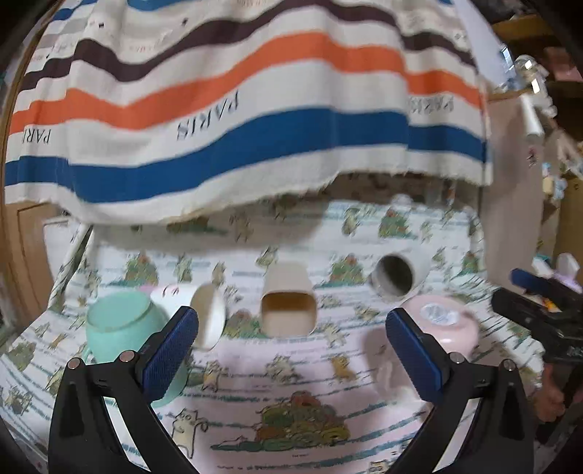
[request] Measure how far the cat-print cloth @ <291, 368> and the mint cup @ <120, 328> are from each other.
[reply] I'd say 17 cm.
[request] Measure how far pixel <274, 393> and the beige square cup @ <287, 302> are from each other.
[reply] I'd say 16 cm.
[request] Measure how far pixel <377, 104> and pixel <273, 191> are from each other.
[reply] I'd say 24 cm.
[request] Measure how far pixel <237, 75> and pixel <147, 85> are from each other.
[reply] I'd say 18 cm.
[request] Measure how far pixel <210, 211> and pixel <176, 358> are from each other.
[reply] I'd say 23 cm.
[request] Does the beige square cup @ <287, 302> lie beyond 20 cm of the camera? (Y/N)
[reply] Y
